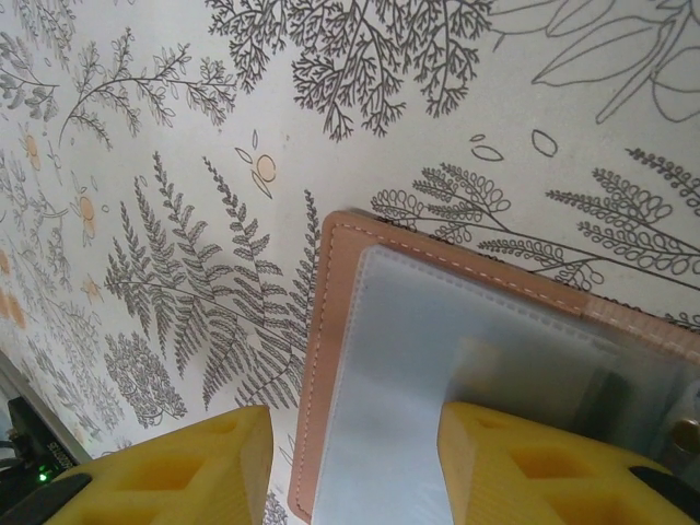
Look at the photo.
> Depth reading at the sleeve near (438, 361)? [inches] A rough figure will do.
4 inches
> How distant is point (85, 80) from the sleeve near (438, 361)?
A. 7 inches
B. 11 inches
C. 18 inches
A
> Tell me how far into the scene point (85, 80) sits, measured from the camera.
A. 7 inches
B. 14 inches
A
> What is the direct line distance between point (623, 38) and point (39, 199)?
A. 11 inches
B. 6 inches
A
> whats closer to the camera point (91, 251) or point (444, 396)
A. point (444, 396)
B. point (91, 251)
A
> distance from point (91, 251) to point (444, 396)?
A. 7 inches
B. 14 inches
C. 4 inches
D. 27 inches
A
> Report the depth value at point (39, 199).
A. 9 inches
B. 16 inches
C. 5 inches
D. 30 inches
A
